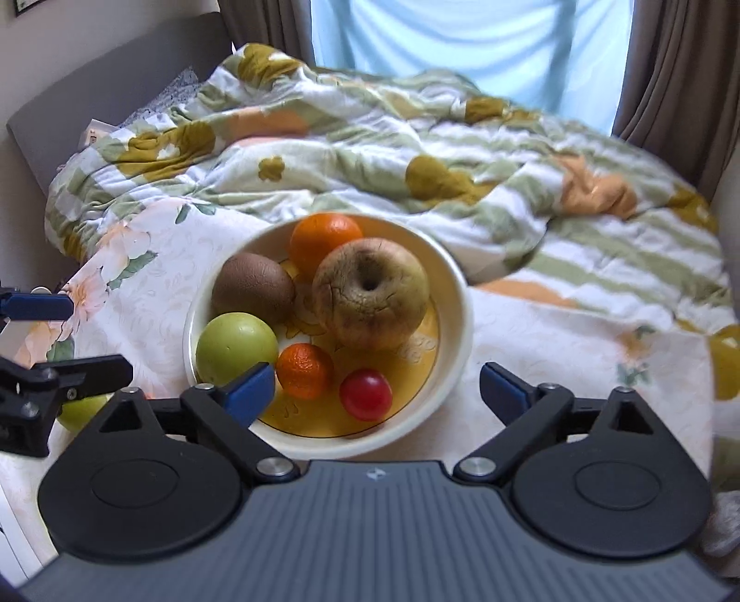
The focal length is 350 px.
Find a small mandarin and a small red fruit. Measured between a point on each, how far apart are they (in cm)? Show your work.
Small mandarin: pixel (303, 371), depth ≈ 19.3 cm
Small red fruit: pixel (366, 394), depth ≈ 18.7 cm
Gap in the image plane ≈ 3.8 cm
Depth gap = 19.3 - 18.7 = 0.6 cm
Distance = √(gap in the image plane² + depth gap²) = √(3.8² + 0.6²) = 3.8 cm
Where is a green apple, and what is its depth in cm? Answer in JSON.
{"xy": [236, 348], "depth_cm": 18.4}
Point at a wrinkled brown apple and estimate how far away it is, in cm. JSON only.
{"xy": [370, 292], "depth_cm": 19.6}
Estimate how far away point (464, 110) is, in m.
0.872
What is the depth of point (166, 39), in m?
0.965
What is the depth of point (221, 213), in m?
0.367
